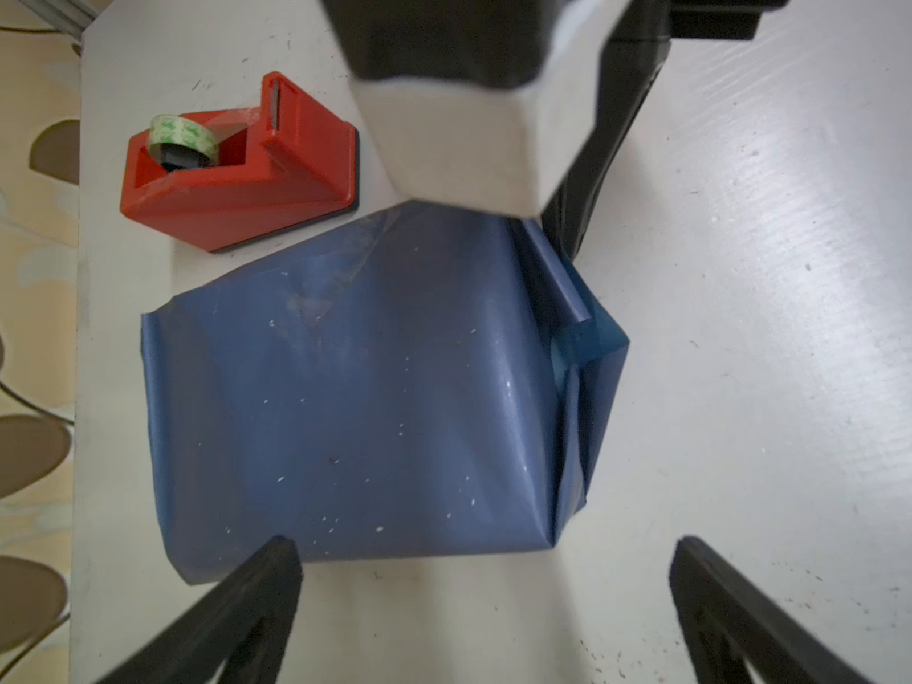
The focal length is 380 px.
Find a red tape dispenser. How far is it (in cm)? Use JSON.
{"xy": [237, 171], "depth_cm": 23.8}
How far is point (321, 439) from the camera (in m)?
0.160
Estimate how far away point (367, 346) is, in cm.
15.9
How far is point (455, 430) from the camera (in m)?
0.138
